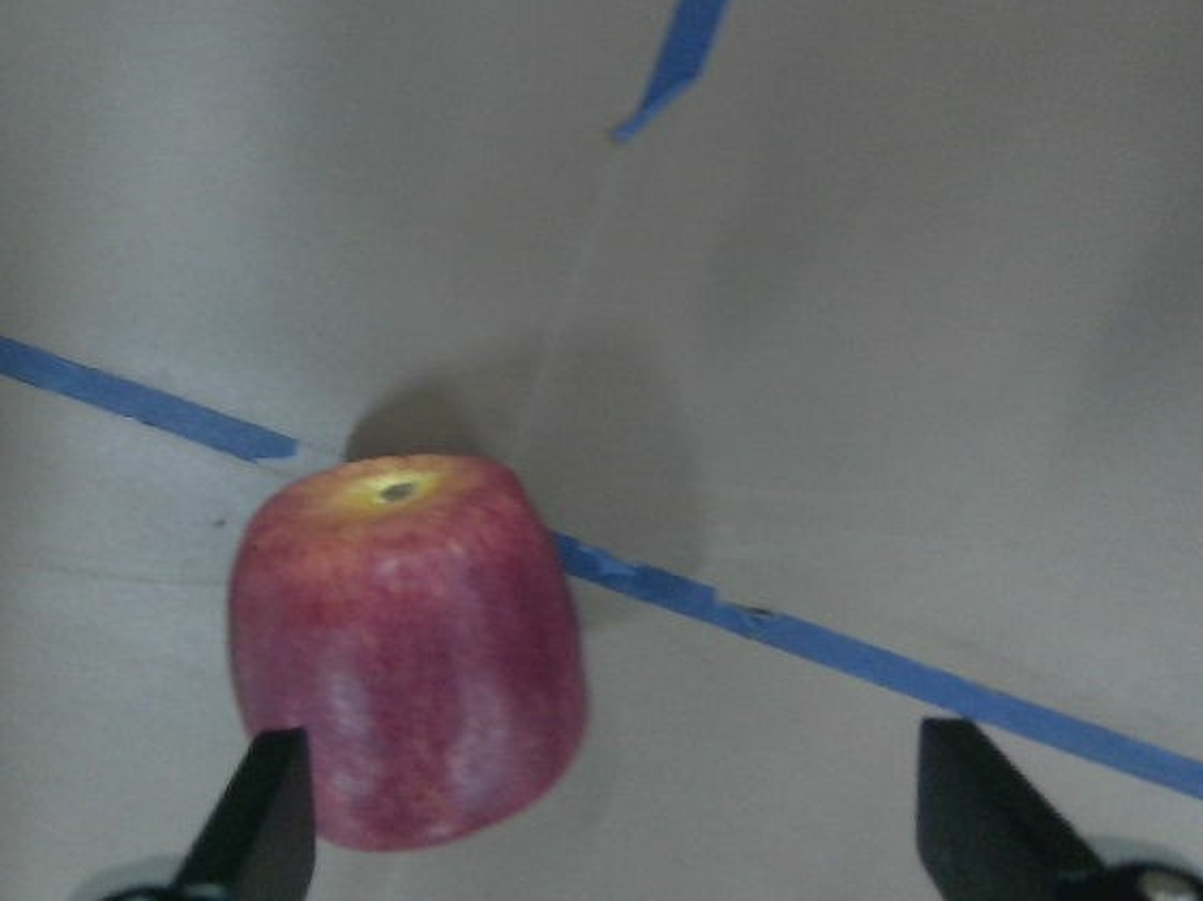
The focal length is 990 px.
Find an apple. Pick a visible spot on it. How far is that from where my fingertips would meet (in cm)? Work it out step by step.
Where the fingertips would meet: at (609, 748), depth ≈ 16.0 cm
Apple: at (405, 628), depth ≈ 19.2 cm
Ahead = object depth − fingertip depth = 19.2 − 16.0 = 3.2 cm
Right of the fingertips ≈ -3.7 cm
Down from the fingertips ≈ -1.2 cm
Total distance = √(ahead² + right² + down²) = √(3.2² + (-3.7)² + (-1.2)²) = 5.0 cm
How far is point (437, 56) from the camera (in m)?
0.216
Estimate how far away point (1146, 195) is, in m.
0.209
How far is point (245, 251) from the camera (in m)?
0.233
